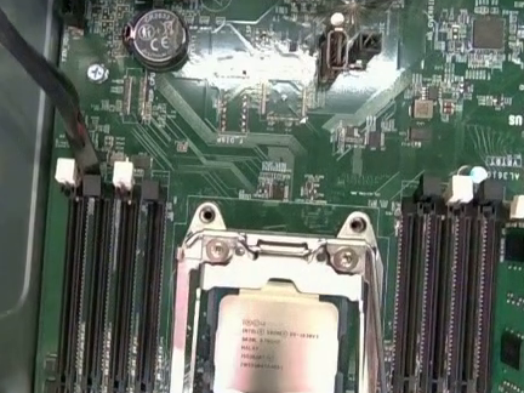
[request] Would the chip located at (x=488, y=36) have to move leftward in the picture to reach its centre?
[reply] yes
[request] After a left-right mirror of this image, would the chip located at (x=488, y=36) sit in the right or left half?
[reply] left
